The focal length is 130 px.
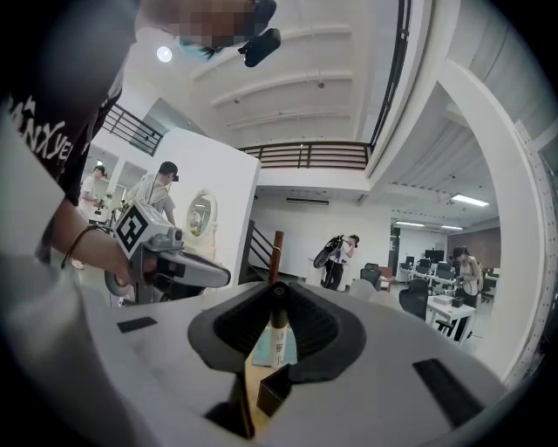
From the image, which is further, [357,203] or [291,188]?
[357,203]

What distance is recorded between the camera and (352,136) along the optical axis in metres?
4.353

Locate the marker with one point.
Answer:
(275, 336)

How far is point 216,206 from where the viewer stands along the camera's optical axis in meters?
1.602

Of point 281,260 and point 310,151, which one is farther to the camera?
point 281,260

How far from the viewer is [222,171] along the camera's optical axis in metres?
1.733

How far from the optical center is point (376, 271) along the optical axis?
2.580m

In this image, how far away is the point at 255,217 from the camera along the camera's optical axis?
4512 millimetres

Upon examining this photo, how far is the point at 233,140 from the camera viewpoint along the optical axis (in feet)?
22.264

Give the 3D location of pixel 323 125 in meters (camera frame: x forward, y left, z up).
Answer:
(4.916, -1.876, 4.238)

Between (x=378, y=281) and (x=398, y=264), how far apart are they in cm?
323.2

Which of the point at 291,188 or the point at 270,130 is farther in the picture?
the point at 270,130

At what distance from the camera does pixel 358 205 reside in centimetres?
358.9

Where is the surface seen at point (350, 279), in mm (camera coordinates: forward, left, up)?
(3276, -1948, -1626)

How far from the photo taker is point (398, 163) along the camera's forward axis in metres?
1.443

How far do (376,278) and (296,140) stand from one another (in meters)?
6.859

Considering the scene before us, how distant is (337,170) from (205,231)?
285.1 cm

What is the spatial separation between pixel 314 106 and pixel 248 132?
149.64 inches
